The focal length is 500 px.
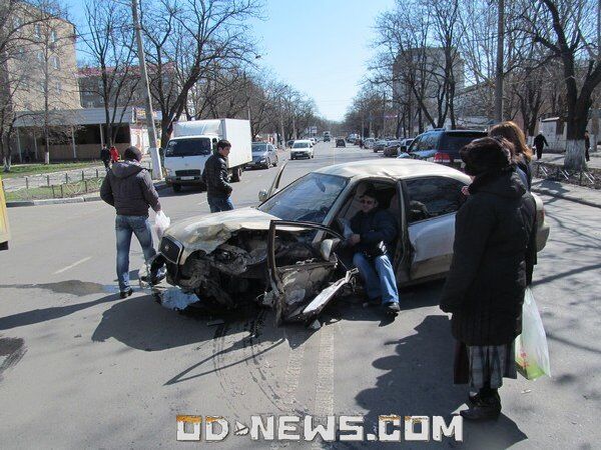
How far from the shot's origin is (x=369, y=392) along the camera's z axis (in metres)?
3.49

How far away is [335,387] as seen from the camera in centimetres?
357

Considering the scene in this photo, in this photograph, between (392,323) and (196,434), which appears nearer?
(196,434)

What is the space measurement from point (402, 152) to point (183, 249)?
45.0 ft

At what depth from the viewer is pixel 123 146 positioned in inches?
2021

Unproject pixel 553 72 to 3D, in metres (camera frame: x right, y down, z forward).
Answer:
(12.60, -7.61, 24.67)

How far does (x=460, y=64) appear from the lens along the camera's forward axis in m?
34.9

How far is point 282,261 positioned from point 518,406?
2.32 meters

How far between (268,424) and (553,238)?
22.8 feet

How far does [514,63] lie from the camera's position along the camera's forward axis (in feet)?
74.5

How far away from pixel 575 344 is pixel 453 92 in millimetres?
33688

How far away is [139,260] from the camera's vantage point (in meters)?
7.83

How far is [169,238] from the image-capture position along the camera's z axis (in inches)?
198

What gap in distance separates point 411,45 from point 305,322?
1483 inches

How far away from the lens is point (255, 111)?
6581 centimetres

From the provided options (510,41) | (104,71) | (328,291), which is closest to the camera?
(328,291)

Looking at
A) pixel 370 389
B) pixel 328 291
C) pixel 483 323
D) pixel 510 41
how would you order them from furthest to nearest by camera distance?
1. pixel 510 41
2. pixel 328 291
3. pixel 370 389
4. pixel 483 323

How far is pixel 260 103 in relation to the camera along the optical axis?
209 ft

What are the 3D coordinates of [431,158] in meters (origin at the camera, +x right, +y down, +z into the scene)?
(3.62, -1.84, 13.71)

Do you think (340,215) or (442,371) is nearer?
(442,371)

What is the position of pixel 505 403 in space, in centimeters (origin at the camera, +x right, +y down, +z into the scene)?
(137, 120, 332)

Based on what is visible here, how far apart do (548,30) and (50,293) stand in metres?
20.0

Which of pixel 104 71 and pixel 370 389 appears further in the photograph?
pixel 104 71
